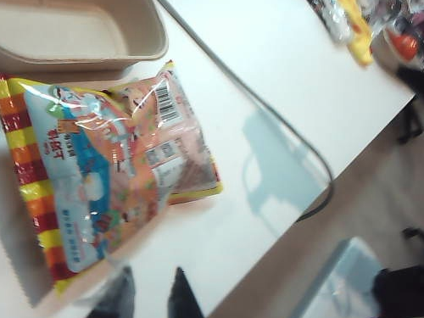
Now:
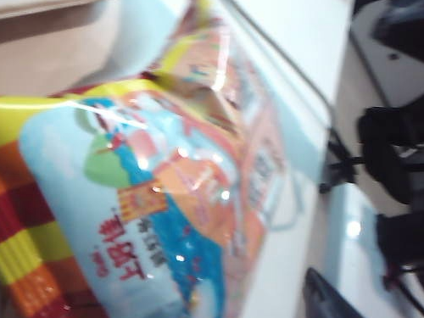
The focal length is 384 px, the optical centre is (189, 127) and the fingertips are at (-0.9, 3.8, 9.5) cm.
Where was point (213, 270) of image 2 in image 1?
[101, 170]
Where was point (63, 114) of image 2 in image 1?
[44, 88]
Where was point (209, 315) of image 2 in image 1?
[97, 192]
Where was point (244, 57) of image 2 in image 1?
[175, 93]
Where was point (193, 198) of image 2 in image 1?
[94, 133]
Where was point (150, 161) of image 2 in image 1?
[76, 113]
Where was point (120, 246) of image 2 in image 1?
[55, 142]
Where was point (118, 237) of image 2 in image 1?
[54, 138]
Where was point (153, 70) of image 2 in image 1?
[109, 89]
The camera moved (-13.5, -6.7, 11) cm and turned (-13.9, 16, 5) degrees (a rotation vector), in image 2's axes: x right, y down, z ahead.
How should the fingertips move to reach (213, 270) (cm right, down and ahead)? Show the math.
In image 1: (101, 170)
Lens distortion: small
With the camera's turn undone = (101, 170) rotated by (13.9, -16, -5) degrees = (-23, 89)
Parallax in x = -23 - 213 = -236 px
Pixels from centre = -23 - 189 = -212 px
Depth = (focal length * move right - pixels from centre * move ahead) / parallax = (384 * (-13.5) - (-212) * 11) / (-236) = (-5184 - (-2332)) / (-236) = -2852 / (-236) = 12.1 cm
Right of the camera = (x - centre x) * depth / focal length = (213 - 189) * 12.1 / 384 = 0.8 cm
Down from the camera = (y - centre y) * depth / focal length = (270 - 127) * 12.1 / 384 = 4.5 cm
From the fingertips = (right, down, depth) - fingertips = (0.8, 4.5, 12.1) - (-0.9, 3.8, 9.5) = (1.7, 0.7, 2.6) cm
Would closing now pinch that exact spot? no
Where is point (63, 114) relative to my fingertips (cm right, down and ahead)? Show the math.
In image 1: (44, 88)
Lens distortion: small
With the camera's turn undone = (44, 88) rotated by (13.9, -16, -5) degrees = (-120, -5)
Parallax in x = -120 - 63 = -183 px
Pixels from centre = -120 - 189 = -309 px
Depth = (focal length * move right - pixels from centre * move ahead) / parallax = (384 * (-13.5) - (-309) * 11) / (-183) = (-5184 - (-3399)) / (-183) = -1785 / (-183) = 9.8 cm
Right of the camera = (x - centre x) * depth / focal length = (63 - 189) * 9.8 / 384 = -3.2 cm
Down from the camera = (y - centre y) * depth / focal length = (114 - 127) * 9.8 / 384 = -0.3 cm
From the fingertips = (right, down, depth) - fingertips = (-3.2, -0.3, 9.8) - (-0.9, 3.8, 9.5) = (-2.3, -4.1, 0.3) cm
Would closing now pinch that exact spot? no
